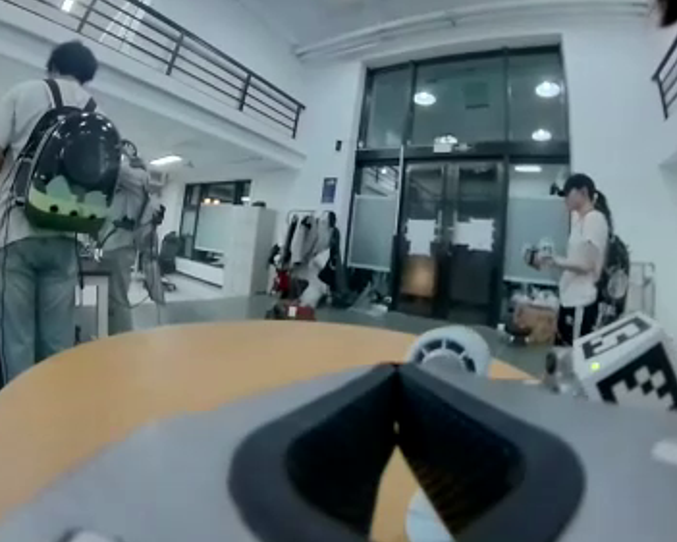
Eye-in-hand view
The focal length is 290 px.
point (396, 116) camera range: 360.1 centimeters
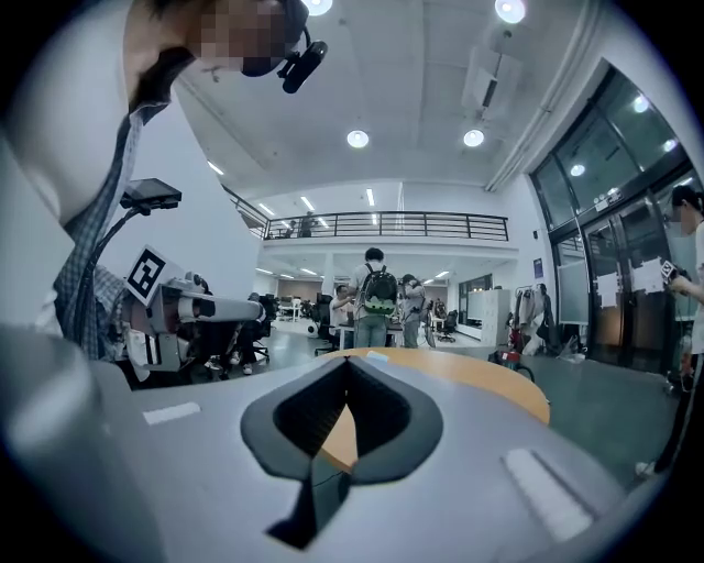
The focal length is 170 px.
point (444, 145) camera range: 292.3 centimeters
